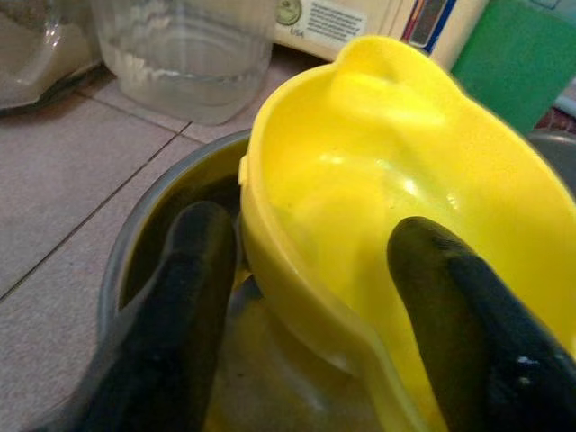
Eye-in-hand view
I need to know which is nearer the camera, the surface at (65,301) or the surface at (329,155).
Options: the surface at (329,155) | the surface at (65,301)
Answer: the surface at (65,301)
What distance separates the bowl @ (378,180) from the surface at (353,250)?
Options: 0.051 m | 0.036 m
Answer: 0.036 m
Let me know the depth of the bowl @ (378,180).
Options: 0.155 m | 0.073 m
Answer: 0.155 m
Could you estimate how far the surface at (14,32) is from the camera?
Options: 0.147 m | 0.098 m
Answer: 0.147 m
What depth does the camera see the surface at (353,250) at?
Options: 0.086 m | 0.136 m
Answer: 0.136 m
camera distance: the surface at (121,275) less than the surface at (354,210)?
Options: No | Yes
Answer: Yes
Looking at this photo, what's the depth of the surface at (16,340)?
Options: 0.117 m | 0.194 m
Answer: 0.117 m
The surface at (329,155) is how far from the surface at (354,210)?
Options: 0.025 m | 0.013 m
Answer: 0.025 m
